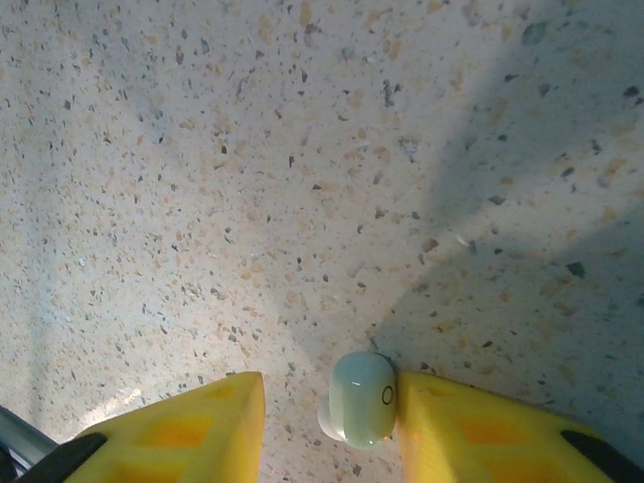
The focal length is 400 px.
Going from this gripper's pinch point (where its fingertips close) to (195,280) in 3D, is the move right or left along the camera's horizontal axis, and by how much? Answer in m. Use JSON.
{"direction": "left", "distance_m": 0.042}

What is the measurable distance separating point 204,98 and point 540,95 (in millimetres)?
79

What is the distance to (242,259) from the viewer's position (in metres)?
0.111

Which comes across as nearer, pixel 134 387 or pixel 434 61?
pixel 434 61

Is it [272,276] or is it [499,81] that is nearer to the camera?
[499,81]

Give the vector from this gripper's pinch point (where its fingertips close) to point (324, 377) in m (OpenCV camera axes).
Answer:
(-0.001, 0.001, 0.014)

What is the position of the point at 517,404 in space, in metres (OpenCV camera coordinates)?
(0.035, 0.029, 0.071)

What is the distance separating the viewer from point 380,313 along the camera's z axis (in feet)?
0.300

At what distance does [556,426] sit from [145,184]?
124 millimetres

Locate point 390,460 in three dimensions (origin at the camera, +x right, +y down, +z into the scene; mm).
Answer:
(18, 56, 102)

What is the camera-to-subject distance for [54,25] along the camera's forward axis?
12.9 centimetres

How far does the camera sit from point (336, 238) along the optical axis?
93 mm

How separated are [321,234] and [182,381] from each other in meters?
0.090

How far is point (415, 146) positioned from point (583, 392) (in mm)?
56

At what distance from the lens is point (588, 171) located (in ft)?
0.207

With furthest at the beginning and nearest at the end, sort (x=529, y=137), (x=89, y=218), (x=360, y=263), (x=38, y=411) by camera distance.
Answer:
1. (x=38, y=411)
2. (x=89, y=218)
3. (x=360, y=263)
4. (x=529, y=137)

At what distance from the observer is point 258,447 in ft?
0.280

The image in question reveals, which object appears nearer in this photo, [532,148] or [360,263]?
[532,148]

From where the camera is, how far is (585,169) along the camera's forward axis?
0.063m

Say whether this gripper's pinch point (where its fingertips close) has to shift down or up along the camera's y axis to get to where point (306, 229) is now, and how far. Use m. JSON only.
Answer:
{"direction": "up", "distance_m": 0.038}

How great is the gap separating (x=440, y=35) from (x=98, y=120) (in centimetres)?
11.4

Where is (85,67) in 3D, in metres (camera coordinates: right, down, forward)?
(-0.078, -0.058, 0.127)

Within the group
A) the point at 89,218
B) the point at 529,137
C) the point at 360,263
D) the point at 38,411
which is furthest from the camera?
the point at 38,411

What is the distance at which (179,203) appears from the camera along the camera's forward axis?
120 millimetres

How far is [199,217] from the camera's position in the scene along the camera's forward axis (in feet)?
0.382

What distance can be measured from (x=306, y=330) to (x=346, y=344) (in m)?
0.012

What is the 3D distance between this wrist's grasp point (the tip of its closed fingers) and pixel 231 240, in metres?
0.049
